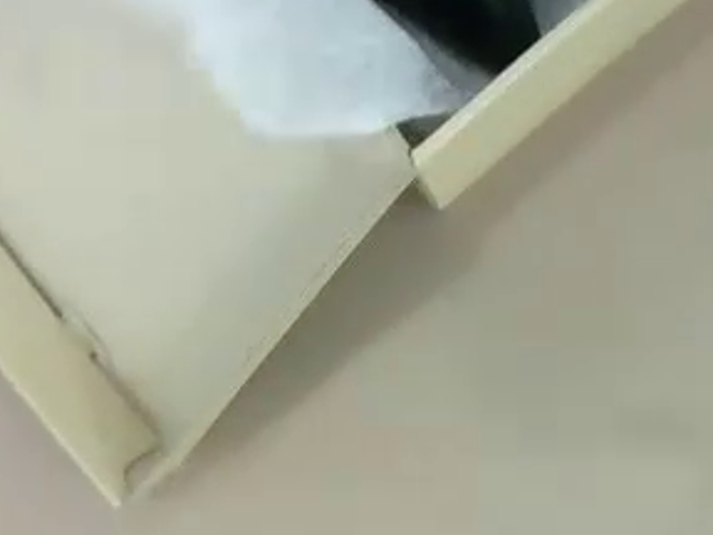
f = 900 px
Query: checking depth order, the spot at pixel (25, 476) or the spot at pixel (518, 115) nearer the camera?
Result: The spot at pixel (518, 115) is the nearer one.
Query: Is it the case that the spot at pixel (684, 439) is closer to the camera than the spot at pixel (85, 53)? Reply YES or NO.
Result: YES
Query: Give me the range from the camera to the spot at pixel (476, 184).
Result: The depth is 42.3 centimeters.
